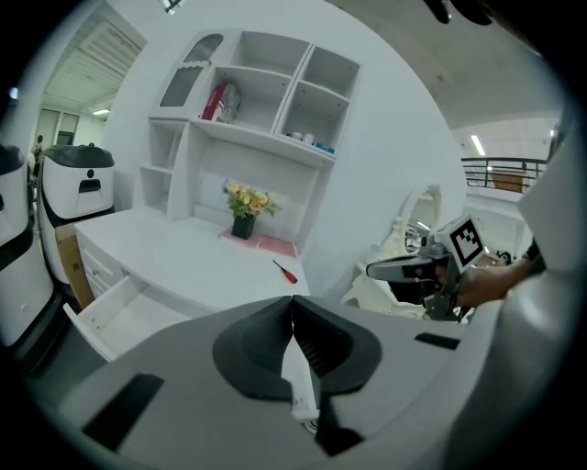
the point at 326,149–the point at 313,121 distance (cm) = 33.3
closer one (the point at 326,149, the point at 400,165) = point at 326,149
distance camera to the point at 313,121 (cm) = 69.2
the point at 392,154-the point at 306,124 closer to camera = point at 306,124
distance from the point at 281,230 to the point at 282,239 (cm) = 5.6
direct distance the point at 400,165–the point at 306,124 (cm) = 76.0
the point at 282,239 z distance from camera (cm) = 89.7
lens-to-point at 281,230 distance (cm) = 88.2
